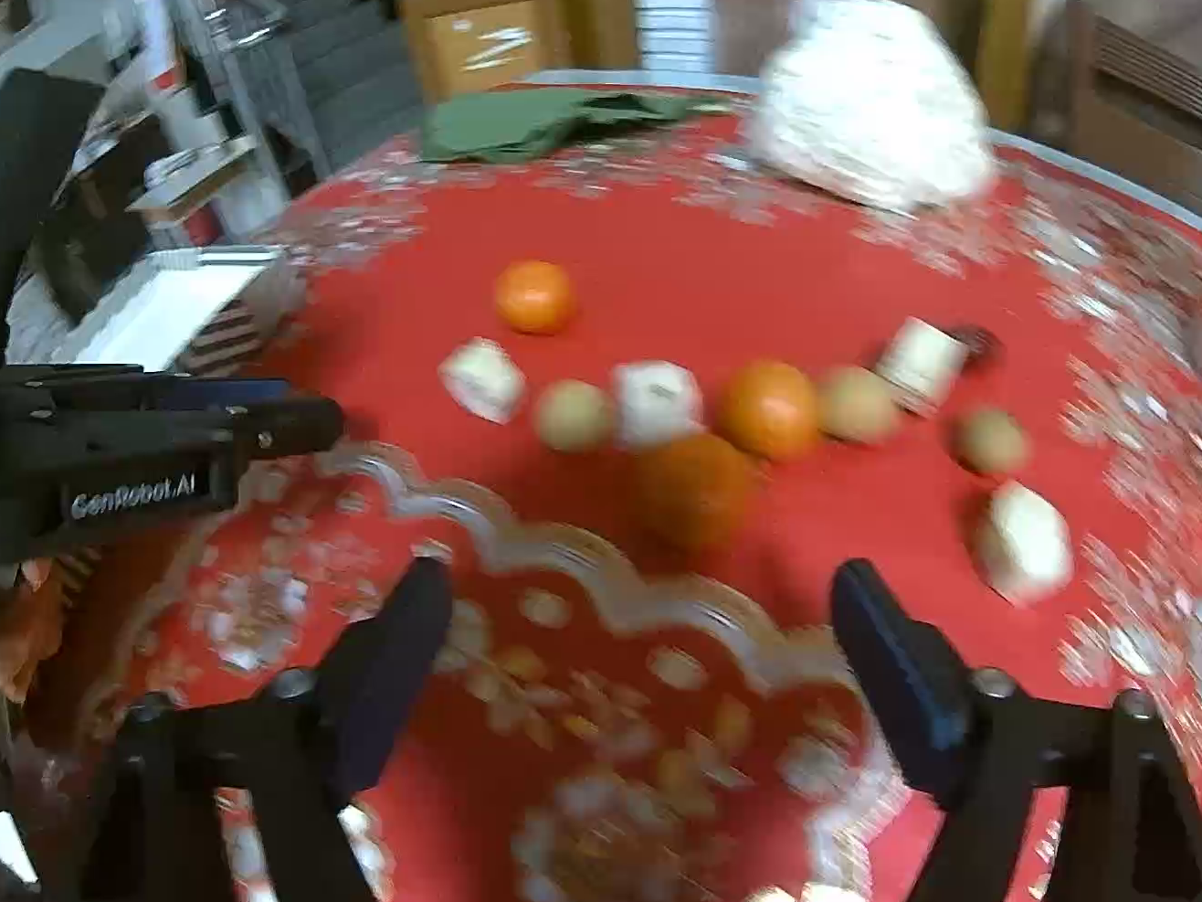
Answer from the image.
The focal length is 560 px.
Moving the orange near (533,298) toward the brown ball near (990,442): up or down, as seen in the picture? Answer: down
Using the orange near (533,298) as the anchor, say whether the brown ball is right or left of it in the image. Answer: right
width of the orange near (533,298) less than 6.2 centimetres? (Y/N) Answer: Y
